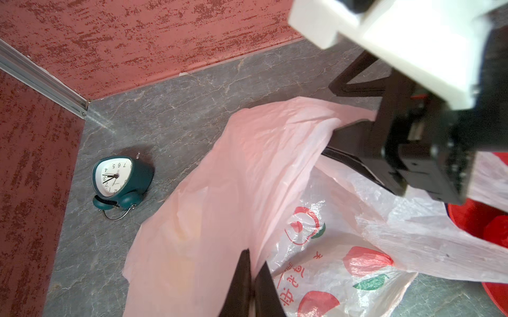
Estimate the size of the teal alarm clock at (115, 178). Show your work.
Physical size ~ 10.9 cm
Opposite edges: (99, 161), (139, 203)
Size in pixels = sqrt((139 - 99)**2 + (203 - 161)**2) = 58 px
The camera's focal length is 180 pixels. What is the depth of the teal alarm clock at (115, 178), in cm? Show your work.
Distance = focal length * physical size / size in pixels = 180 * 10.9 / 58 = 33.8 cm
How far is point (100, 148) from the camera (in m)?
0.42
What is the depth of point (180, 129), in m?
0.41
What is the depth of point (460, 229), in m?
0.15
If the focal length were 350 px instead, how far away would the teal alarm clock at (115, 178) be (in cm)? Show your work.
Distance = focal length * physical size / size in pixels = 350 * 10.9 / 58 = 65.8 cm
